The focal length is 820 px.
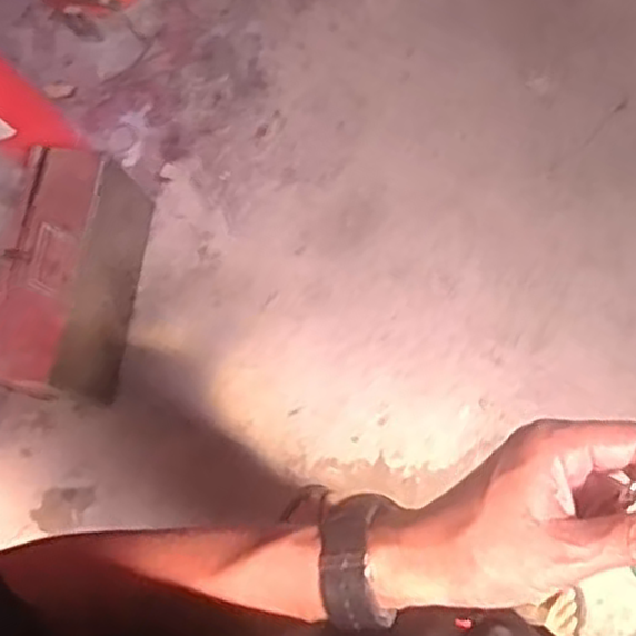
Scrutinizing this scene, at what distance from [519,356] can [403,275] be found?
10.02 inches

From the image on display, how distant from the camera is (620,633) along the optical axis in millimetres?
1269

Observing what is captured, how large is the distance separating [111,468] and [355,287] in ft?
1.688

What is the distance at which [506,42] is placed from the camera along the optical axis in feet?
5.035

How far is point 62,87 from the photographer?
5.533ft

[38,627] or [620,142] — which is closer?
[38,627]

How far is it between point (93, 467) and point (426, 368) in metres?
0.585

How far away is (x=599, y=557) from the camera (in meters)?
0.364

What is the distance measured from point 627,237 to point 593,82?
0.316 m

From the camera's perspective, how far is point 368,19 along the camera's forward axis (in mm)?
1612

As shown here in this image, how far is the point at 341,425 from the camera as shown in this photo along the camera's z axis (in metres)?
1.440

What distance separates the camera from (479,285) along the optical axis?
1460mm

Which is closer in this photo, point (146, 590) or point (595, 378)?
point (146, 590)

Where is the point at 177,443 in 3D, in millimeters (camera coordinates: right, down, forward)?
(-234, 207, 1476)

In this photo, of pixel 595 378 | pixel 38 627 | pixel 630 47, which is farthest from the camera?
pixel 630 47

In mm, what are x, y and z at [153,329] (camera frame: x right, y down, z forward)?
(-294, 14, 1549)

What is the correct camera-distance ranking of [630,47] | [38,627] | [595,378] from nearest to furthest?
[38,627]
[595,378]
[630,47]

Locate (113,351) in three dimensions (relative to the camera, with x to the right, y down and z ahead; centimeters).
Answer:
(-35.6, 5.2, 151.8)

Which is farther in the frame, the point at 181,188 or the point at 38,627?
the point at 181,188

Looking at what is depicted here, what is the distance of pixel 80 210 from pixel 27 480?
467 mm

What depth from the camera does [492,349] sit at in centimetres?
141.9

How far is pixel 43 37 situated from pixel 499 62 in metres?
0.958

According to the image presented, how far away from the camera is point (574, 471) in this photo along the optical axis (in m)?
0.383
